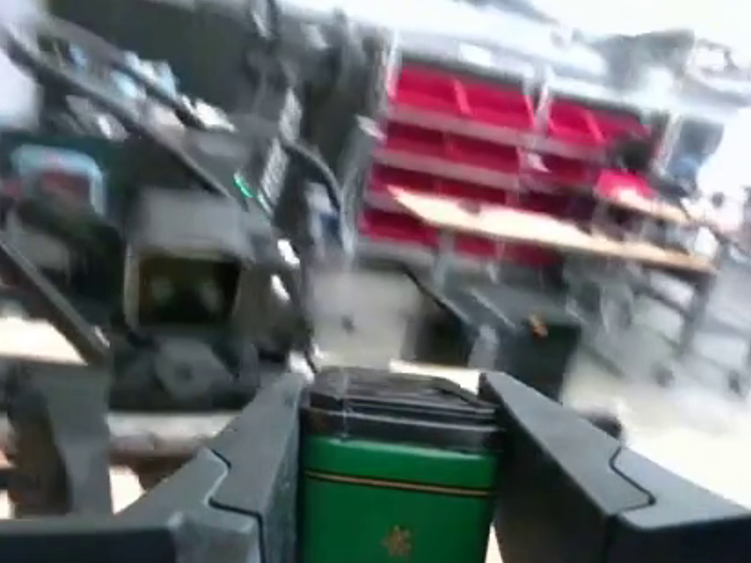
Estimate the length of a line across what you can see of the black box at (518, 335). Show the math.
True size ≈ 71.1 cm
Edge pixels: (418, 307), (575, 351)
Size in pixels = √((575 - 418)² + (351 - 307)²) = 163 px
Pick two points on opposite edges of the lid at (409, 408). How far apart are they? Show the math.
True size ≈ 2.9 cm
Edge pixels: (307, 396), (498, 419)
Size in pixels = √((498 - 307)² + (419 - 396)²) = 192 px
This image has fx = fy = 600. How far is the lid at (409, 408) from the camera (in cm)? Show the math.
Distance = focal length × true size / size in pixels = 600 × 2.9 / 192 = 9.1 cm
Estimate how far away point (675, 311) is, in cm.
388.0
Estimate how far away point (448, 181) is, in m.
3.96
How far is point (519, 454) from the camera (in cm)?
8.2
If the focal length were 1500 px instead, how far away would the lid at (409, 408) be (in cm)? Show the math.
Distance = focal length × true size / size in pixels = 1500 × 2.9 / 192 = 22.7 cm
